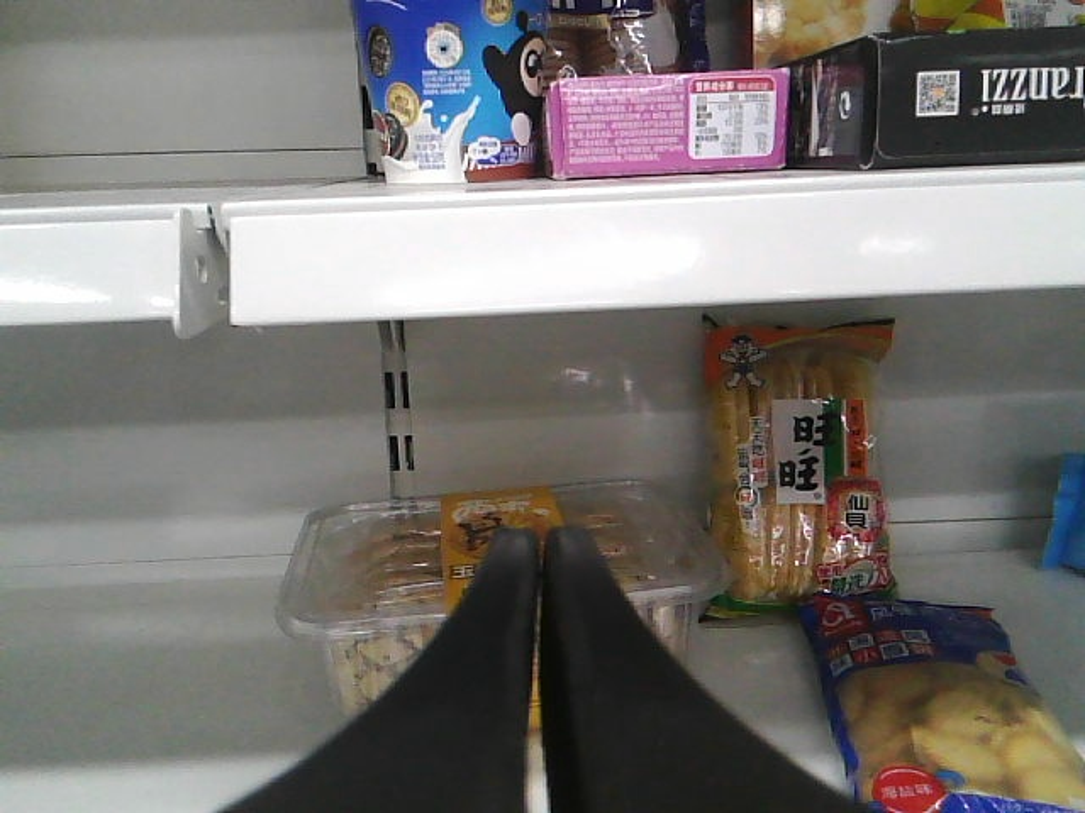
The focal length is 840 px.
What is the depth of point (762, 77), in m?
0.30
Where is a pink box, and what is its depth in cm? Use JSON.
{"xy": [667, 122], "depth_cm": 30.5}
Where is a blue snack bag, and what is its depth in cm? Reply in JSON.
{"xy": [924, 696], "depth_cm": 43.1}
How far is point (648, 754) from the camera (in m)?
0.07
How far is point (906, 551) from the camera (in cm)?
65.1
